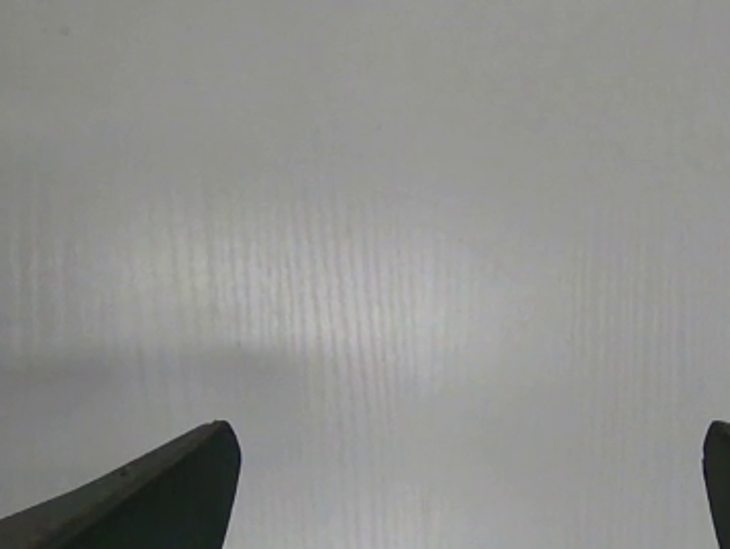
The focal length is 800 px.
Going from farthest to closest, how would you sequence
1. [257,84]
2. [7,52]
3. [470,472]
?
[470,472], [257,84], [7,52]

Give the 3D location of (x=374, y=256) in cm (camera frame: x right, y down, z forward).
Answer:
(0.1, -0.5, 27.5)

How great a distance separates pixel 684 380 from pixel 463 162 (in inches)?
5.22

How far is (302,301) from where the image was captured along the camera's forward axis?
0.874 feet

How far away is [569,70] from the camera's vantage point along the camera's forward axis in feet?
0.990

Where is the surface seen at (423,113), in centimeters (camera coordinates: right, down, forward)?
(1.8, -5.5, 28.2)

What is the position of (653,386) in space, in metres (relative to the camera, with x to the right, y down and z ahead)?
(0.116, 0.046, 0.313)

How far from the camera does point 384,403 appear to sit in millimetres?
275

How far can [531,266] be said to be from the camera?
29.5cm

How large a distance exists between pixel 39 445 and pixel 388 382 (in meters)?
0.109

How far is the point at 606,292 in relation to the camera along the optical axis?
306 mm

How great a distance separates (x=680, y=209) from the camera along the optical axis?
31.8 cm

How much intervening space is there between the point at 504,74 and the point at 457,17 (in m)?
0.026

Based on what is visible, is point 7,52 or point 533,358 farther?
point 533,358

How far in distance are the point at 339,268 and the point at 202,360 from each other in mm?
53

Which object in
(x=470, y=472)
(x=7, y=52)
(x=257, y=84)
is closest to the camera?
(x=7, y=52)

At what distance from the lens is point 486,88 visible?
0.952 feet

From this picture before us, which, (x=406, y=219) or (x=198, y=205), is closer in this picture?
(x=198, y=205)

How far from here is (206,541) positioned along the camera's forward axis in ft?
0.442

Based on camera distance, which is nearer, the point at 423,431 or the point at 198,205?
the point at 198,205

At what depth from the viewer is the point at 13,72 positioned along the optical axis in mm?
241

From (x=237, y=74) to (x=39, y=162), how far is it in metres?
0.064

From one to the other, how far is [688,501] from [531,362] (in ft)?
0.333
